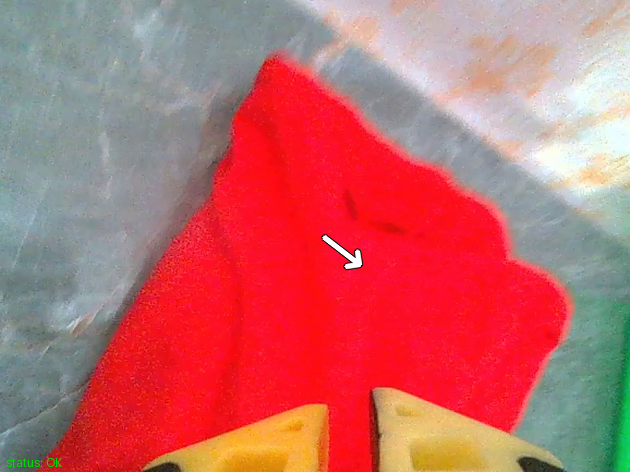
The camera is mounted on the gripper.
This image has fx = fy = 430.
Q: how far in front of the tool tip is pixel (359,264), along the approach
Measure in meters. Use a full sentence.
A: The along-axis distance from the fingertips to pixel (359,264) works out to 0.110m.
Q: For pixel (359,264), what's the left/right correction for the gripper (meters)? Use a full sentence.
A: The arm's lateral step to align the jaws with pixel (359,264) is 0.005m to the right.
